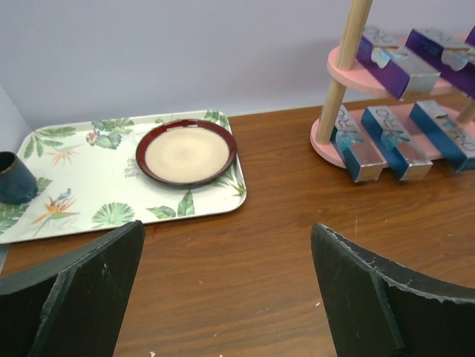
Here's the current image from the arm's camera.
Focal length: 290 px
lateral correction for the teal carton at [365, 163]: Right 22.9 centimeters
